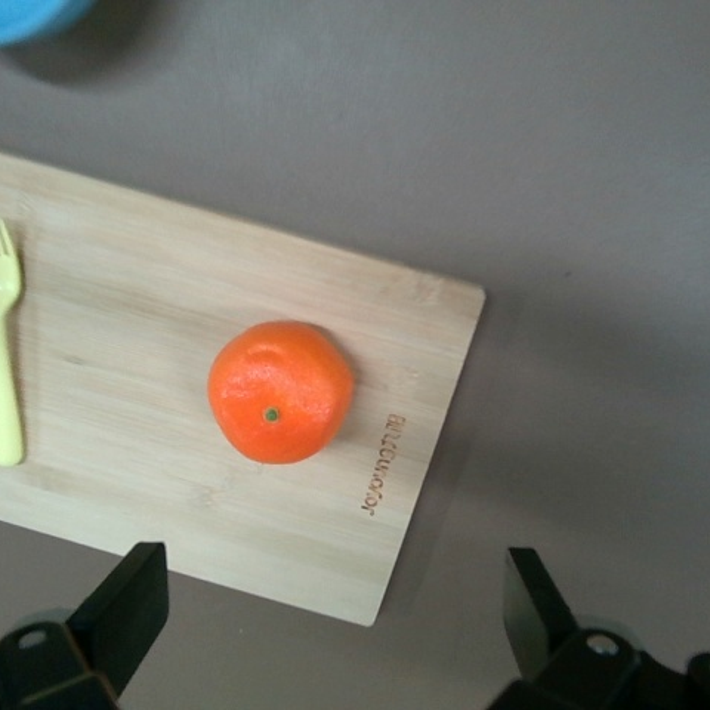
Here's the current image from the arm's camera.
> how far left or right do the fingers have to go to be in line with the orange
Left by 34 mm.
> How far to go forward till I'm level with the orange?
Approximately 119 mm.
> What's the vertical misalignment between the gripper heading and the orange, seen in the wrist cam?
Up by 40 mm.
